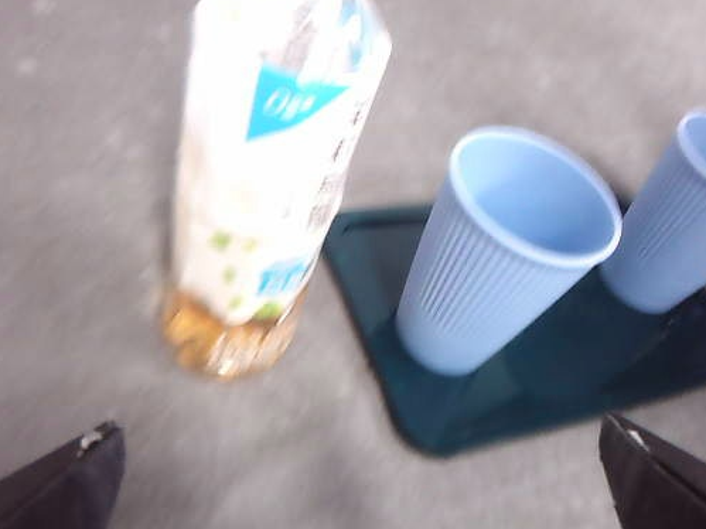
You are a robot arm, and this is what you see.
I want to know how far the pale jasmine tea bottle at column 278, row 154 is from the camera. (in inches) 8.2
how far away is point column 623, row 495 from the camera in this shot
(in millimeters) 109
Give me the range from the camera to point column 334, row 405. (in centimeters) 31.8
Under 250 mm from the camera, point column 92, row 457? yes
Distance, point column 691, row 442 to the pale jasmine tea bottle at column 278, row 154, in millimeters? 301
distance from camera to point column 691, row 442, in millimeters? 364
